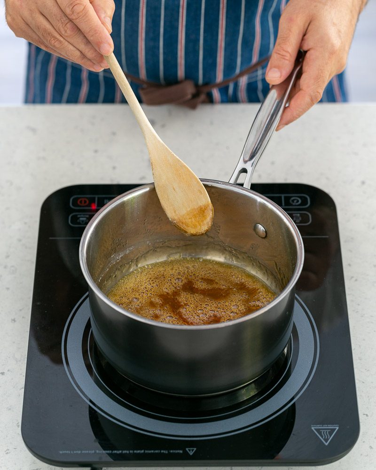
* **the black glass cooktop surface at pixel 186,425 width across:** 26.0 cm
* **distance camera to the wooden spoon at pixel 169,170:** 78.2 cm
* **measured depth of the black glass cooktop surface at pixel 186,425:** 70.1 cm
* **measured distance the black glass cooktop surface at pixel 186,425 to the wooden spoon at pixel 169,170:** 22.0 cm
